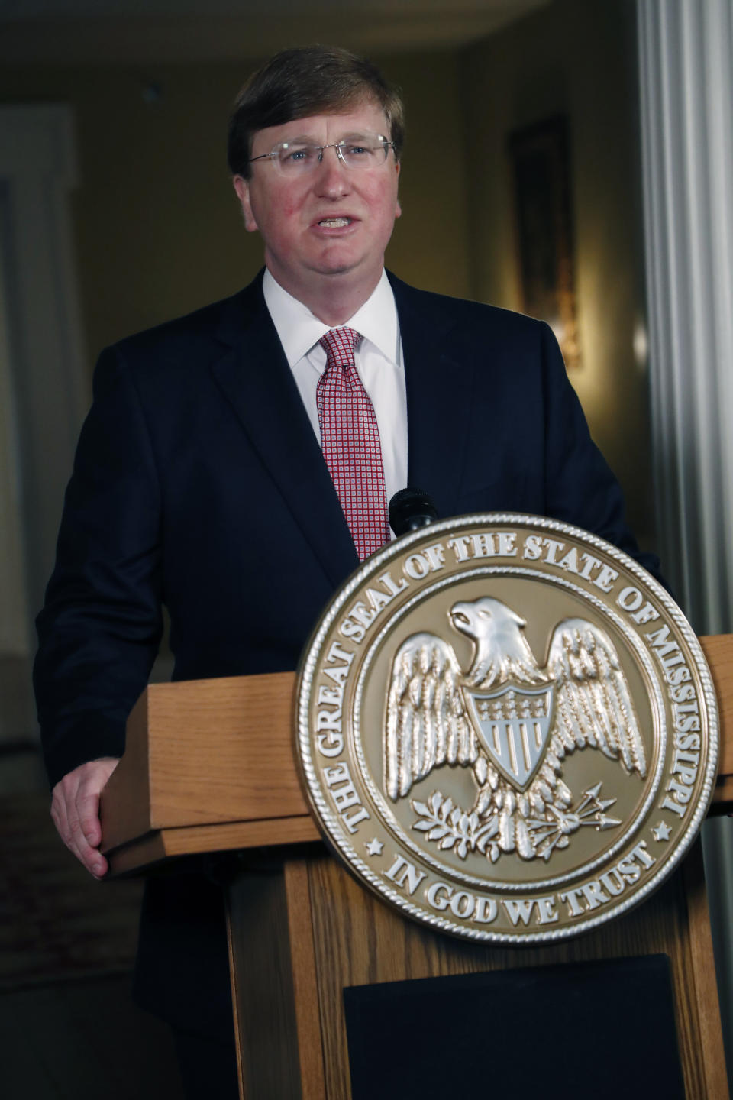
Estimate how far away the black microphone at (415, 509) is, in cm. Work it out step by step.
Edges: (388, 520), (432, 503)
Real size across the line of sight ≈ 4.3 cm
Size in pixels = √((432 - 388)² + (520 - 503)²) = 47 px
Focal length ≈ 4660 px
Distance = focal length · real size / size in pixels = 4660 · 4.3 / 47 = 426.3 cm
